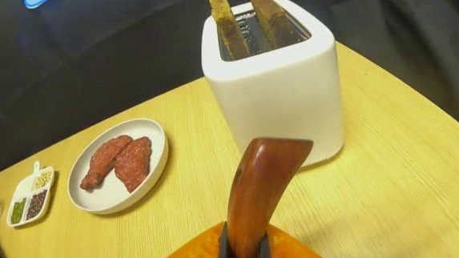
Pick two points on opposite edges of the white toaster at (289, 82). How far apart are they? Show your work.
Physical size ≈ 10.7 cm
Edge pixels: (218, 103), (338, 68)
Size in pixels = √((338 − 218)² + (103 − 68)²) = 125 px
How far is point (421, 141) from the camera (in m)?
0.26
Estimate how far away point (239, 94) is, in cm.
20.5
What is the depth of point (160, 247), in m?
0.26
